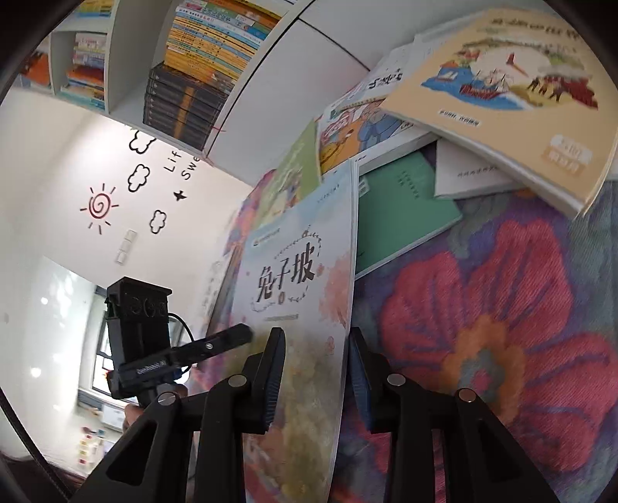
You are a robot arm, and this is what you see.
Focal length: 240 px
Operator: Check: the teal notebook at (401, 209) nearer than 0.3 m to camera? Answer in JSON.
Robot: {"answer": true}
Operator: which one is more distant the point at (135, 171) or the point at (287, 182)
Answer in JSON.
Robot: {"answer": "point at (135, 171)"}
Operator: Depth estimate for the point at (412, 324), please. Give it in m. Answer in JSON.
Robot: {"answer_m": 0.103}
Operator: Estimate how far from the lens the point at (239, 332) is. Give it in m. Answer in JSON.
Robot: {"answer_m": 0.200}
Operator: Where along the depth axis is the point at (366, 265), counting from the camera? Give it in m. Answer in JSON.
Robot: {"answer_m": 0.141}
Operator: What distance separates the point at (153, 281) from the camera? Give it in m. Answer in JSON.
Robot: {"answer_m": 1.406}
